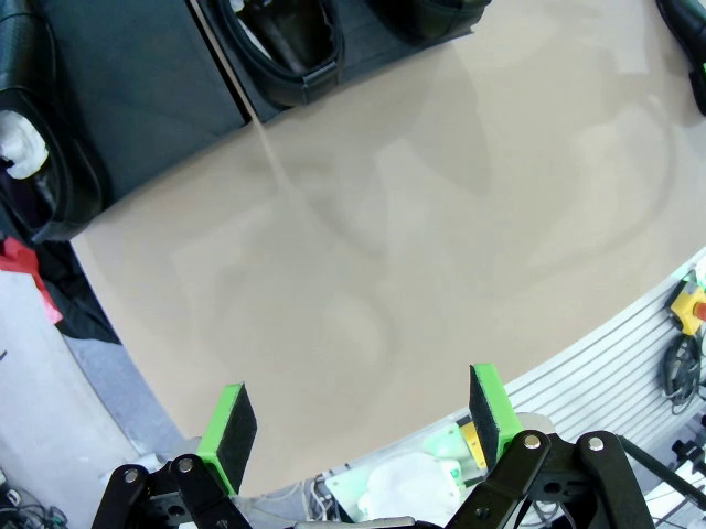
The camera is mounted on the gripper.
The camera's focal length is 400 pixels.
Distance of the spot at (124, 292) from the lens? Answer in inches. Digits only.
15.5
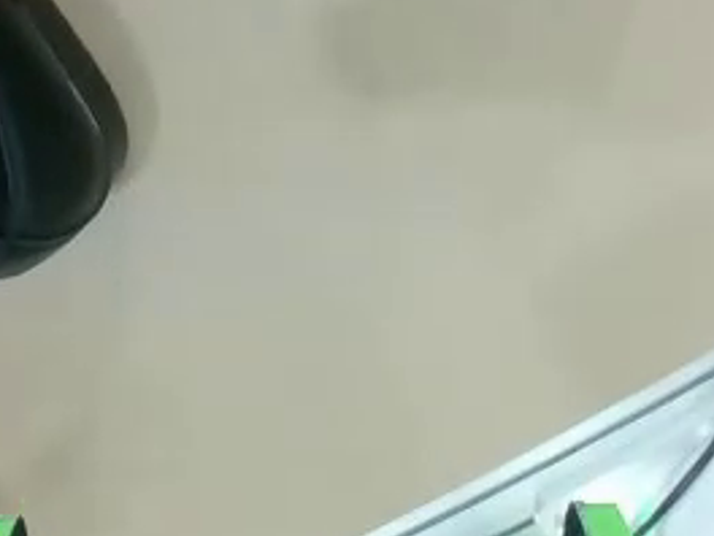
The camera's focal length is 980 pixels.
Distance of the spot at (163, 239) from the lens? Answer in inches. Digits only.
13.9
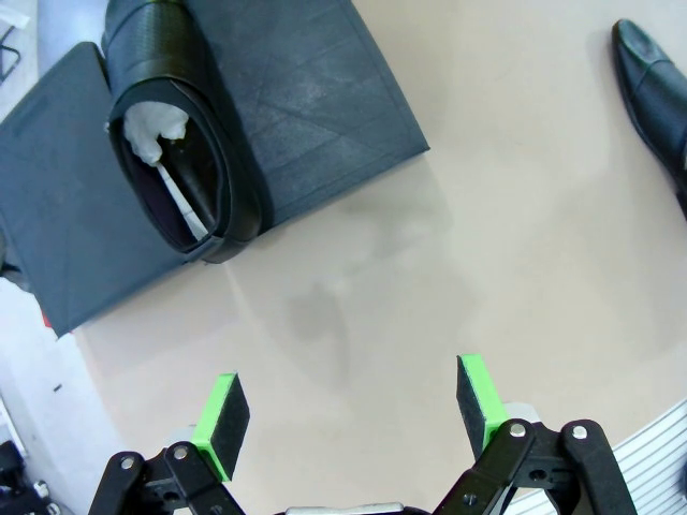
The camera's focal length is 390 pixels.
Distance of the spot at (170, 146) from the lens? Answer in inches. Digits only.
10.6
